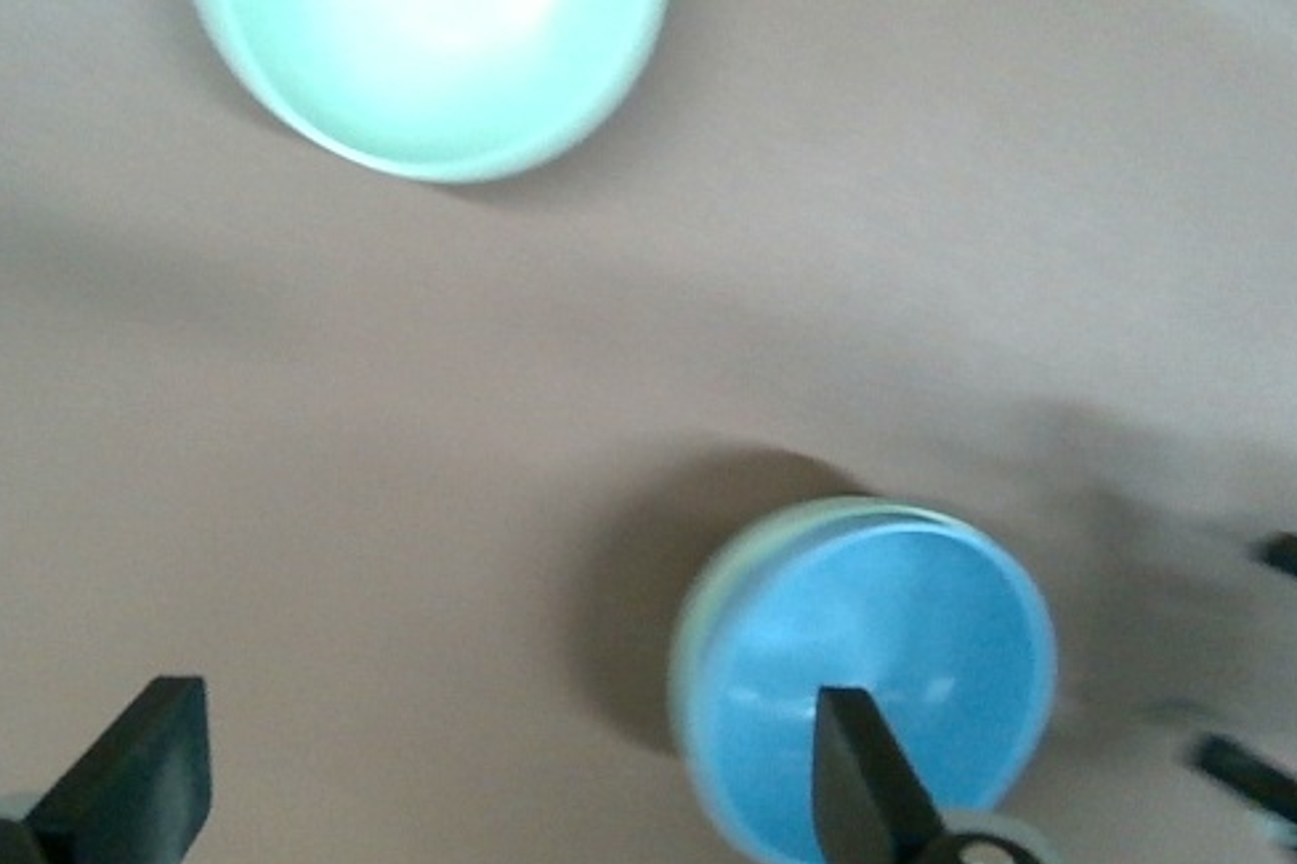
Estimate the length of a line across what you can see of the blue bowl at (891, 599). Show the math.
Physical span ≈ 13.5 cm
Edge pixels: (679, 744), (1038, 596)
Span in pixels = √((1038 − 679)² + (744 − 596)²) = 388 px
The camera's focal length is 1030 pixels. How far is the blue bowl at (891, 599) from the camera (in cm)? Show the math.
Distance = focal length × physical span / span in pixels = 1030 × 13.5 / 388 = 35.8 cm
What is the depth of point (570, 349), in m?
0.386
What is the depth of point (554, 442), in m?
0.393
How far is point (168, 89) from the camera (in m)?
0.350
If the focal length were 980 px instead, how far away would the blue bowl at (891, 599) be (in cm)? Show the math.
Distance = focal length × physical span / span in pixels = 980 × 13.5 / 388 = 34.1 cm
